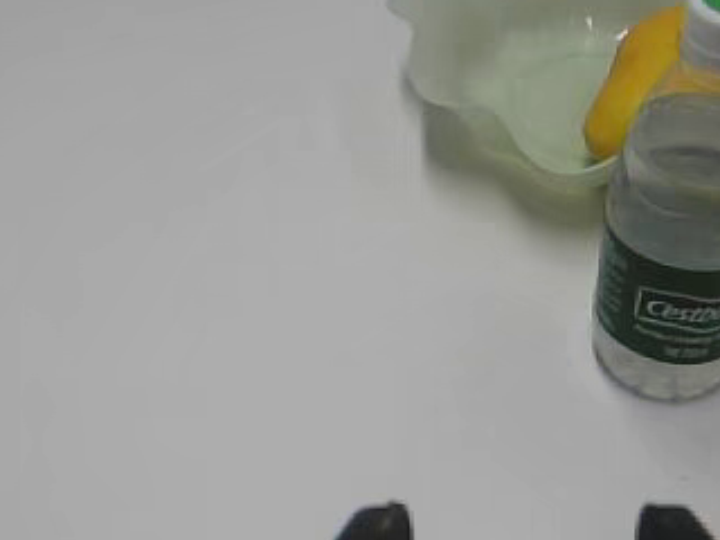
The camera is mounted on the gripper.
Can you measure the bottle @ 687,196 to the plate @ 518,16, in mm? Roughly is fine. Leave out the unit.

270

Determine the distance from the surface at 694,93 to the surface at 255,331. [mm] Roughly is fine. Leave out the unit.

209

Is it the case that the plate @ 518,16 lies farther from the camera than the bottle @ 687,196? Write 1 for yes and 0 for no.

1

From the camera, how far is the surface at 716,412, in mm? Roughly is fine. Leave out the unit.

424

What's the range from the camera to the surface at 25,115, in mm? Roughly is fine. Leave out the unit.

571

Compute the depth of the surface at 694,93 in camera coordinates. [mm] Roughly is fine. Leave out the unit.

343

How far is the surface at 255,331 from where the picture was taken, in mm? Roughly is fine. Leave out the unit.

465

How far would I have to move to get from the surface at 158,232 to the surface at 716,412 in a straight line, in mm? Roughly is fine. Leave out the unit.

255

